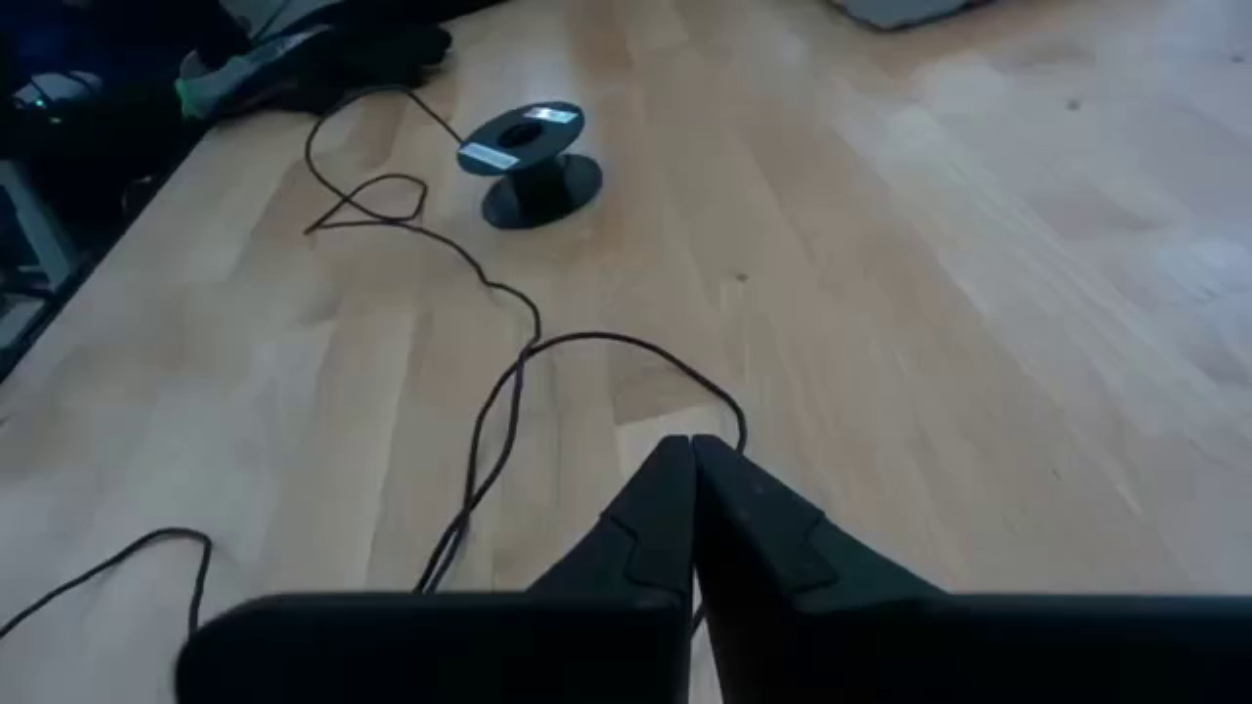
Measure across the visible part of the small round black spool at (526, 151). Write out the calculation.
Physical size: about 6.3 cm
Edges: (508, 111), (558, 219)
Size in the image = sqrt((558 - 508)^2 + (219 - 111)^2) = 119 px
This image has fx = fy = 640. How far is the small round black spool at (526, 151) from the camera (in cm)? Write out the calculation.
Distance from the camera = focal length * physical size / size in the image = 640 * 6.3 / 119 = 33.9 cm
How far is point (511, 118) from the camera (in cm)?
33.0
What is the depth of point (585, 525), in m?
0.20
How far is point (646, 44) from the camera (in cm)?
45.4
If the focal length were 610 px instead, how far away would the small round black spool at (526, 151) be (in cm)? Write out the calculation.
Distance from the camera = focal length * physical size / size in the image = 610 * 6.3 / 119 = 32.3 cm
